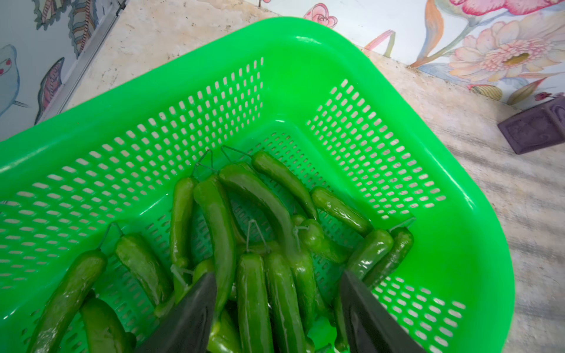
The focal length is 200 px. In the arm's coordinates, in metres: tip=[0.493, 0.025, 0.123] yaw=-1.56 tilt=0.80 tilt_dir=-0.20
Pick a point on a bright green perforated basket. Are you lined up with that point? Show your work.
Bright green perforated basket: at (305, 61)
Going straight down, the gripper lands at: (267, 271)
Error right in the picture ≈ 0.027 m
Error up in the picture ≈ 0.155 m
Picture right, in the arm's axes = (cos(yaw), sin(yaw)) = (cos(-1.56), sin(-1.56)) = (0.011, -1.000)
Picture up, in the arm's axes = (-sin(yaw), cos(yaw)) = (1.000, 0.011)
Move = error right · picture right + error up · picture up = 0.027 · (0.011, -1.000) + 0.155 · (1.000, 0.011) = (0.155, -0.025) m
Target = tip + move = (0.493, 0.025) + (0.155, -0.025) = (0.648, 0.000) m
Distance to move = √(0.155² + (-0.025)²) = 0.157 m
Lined up (within 0.02 m)? 0.157 ≥ 0.02, so no
